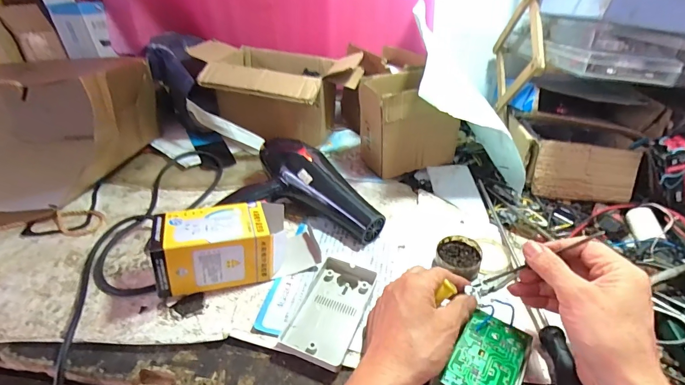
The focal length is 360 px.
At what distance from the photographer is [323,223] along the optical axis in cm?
51.9

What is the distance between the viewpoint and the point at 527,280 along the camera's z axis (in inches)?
13.60

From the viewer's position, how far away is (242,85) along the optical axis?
62.0cm

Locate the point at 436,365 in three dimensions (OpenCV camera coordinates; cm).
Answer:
(7.6, 14.0, 29.4)

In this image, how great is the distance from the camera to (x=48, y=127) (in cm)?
81.1

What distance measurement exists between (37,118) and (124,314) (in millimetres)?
639

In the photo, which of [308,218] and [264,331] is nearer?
[264,331]

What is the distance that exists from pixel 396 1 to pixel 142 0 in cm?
52.7

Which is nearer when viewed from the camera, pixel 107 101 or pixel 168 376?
pixel 168 376

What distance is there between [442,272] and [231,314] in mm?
223

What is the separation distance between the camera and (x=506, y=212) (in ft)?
1.815

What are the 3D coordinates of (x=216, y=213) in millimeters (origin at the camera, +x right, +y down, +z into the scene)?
(-144, 24, 415)

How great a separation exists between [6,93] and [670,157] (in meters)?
1.048

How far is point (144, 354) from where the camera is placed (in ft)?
1.114

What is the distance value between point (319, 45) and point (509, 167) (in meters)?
0.478

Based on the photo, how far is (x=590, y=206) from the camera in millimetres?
553

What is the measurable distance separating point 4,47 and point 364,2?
762mm

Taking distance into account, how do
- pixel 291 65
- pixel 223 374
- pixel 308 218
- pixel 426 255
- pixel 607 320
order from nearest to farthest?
pixel 607 320 → pixel 223 374 → pixel 426 255 → pixel 308 218 → pixel 291 65

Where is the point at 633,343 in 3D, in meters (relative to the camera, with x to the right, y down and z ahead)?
(0.210, 0.109, 0.262)

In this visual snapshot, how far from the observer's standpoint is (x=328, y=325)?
14.45 inches

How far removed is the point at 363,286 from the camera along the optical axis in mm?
402

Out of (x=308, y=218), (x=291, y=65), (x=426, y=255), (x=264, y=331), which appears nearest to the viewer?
(x=264, y=331)

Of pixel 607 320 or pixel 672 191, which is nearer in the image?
pixel 607 320
